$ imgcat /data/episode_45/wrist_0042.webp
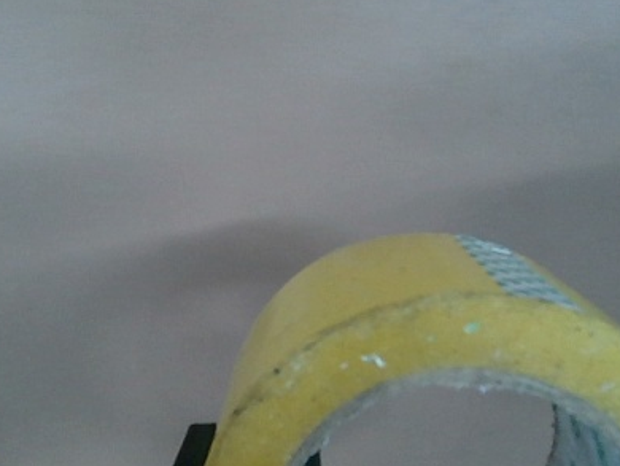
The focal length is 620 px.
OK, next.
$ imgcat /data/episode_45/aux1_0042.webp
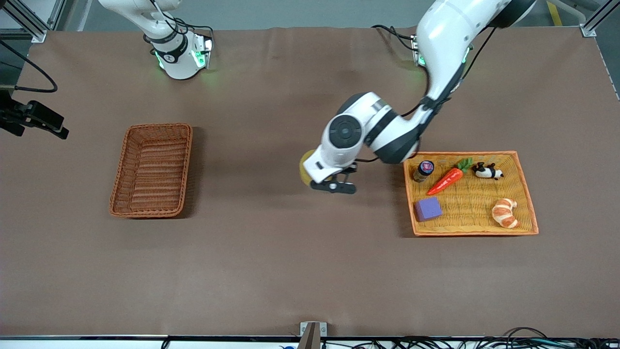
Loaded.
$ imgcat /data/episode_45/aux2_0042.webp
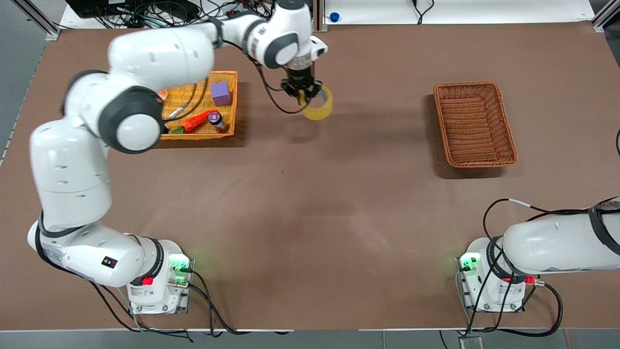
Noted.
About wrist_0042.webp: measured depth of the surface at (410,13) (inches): 10
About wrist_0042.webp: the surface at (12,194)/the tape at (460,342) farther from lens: surface at (12,194)
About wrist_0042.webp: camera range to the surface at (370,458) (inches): 12
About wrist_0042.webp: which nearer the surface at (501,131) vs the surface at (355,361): surface at (355,361)
